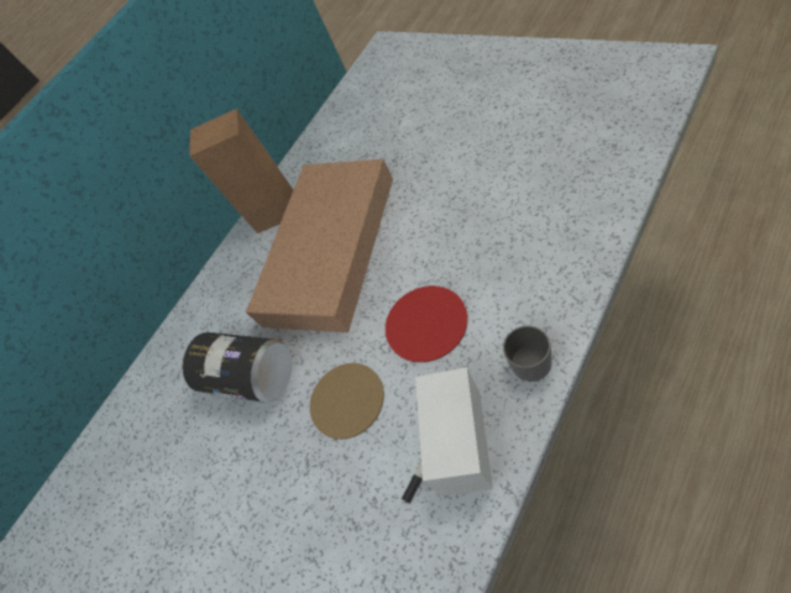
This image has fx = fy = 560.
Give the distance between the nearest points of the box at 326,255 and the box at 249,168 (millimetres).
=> 8mm
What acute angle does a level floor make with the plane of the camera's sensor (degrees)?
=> 37°
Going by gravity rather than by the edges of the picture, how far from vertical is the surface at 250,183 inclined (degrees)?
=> 0°
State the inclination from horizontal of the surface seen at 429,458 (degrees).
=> 0°
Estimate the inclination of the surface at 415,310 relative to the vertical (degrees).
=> 90°
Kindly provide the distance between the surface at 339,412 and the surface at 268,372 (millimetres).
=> 92mm
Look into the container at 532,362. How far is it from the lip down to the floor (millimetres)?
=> 38mm
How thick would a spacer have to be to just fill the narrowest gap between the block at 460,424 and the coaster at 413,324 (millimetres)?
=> 45mm
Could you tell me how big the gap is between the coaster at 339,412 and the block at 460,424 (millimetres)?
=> 56mm
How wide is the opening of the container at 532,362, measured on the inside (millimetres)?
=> 44mm
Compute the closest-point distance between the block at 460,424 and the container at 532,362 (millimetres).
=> 39mm
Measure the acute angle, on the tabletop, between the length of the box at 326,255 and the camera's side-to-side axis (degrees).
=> 77°
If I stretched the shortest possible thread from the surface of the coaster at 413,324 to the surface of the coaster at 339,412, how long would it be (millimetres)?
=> 32mm
